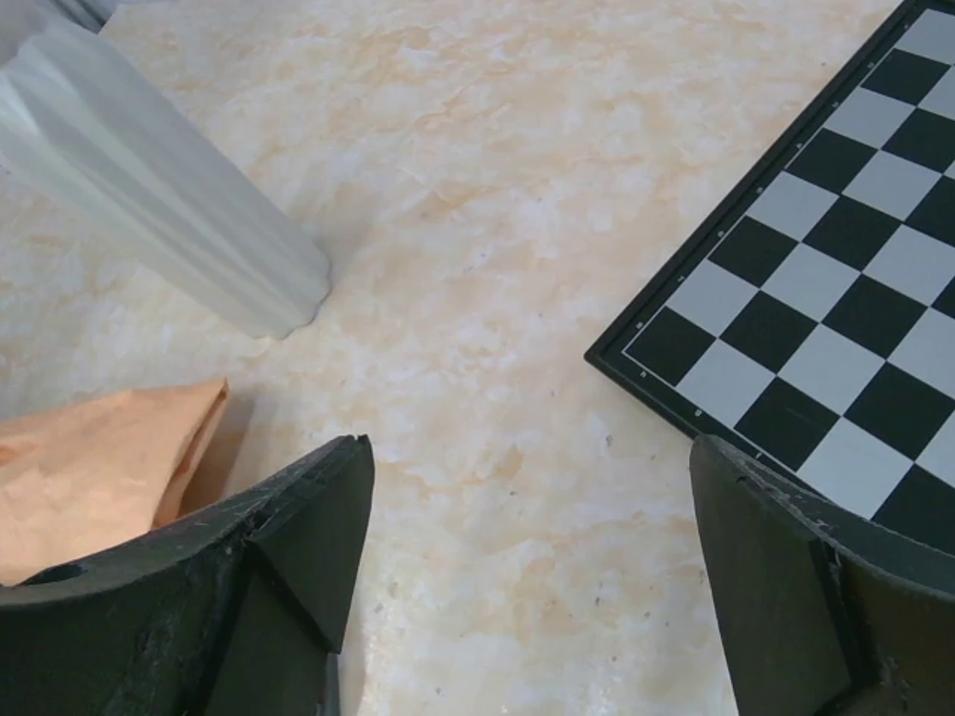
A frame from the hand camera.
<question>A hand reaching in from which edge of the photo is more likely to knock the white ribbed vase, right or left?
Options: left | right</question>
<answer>left</answer>
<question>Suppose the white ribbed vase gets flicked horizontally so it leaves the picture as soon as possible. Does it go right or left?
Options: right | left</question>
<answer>left</answer>
